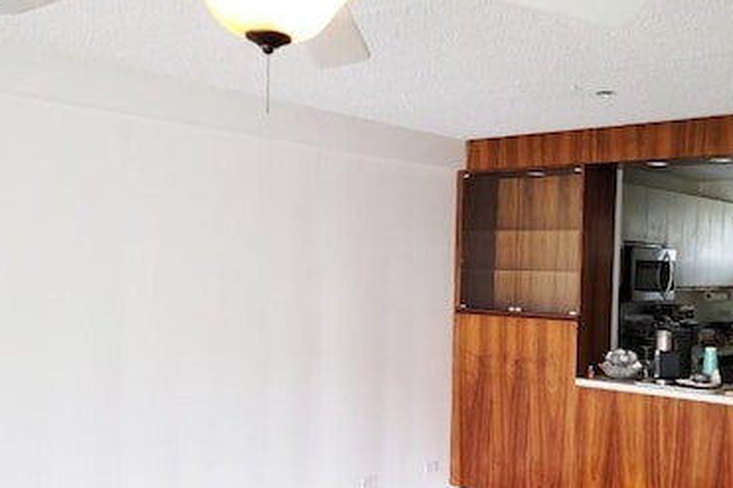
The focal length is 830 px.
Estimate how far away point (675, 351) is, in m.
5.008
